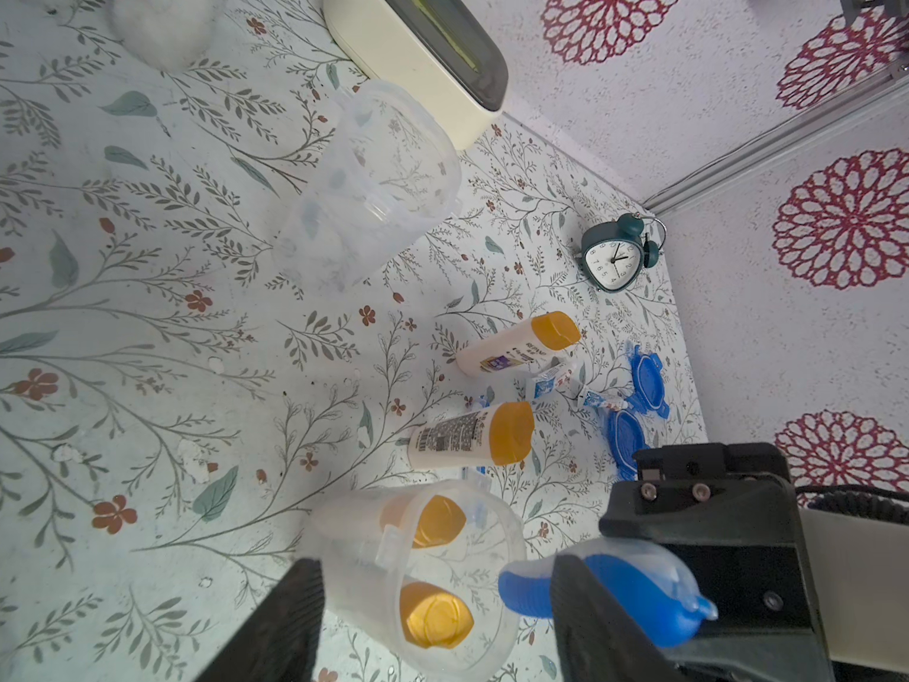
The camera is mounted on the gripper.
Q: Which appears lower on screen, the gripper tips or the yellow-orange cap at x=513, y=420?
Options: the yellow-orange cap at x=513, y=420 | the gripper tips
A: the gripper tips
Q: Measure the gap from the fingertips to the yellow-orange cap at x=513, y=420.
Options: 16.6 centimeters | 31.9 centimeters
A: 16.6 centimeters
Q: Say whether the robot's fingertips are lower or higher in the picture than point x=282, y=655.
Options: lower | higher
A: higher
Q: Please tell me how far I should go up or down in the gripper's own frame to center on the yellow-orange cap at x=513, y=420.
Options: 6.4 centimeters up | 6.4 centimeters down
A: 6.4 centimeters down
